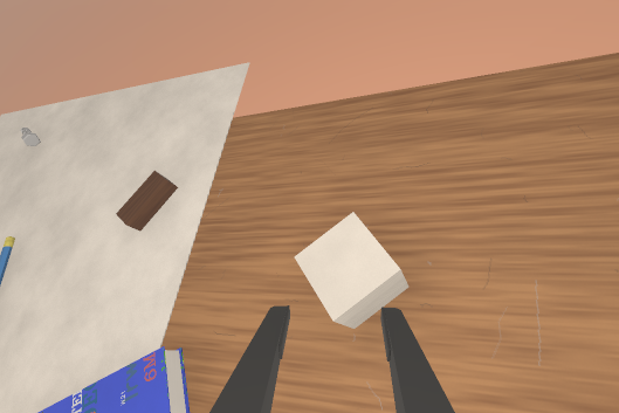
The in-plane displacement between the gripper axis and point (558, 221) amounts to 13.2 cm to the right and 1.3 cm up.
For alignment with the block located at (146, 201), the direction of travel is left.
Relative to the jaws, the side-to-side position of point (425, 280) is 5.5 cm to the right.
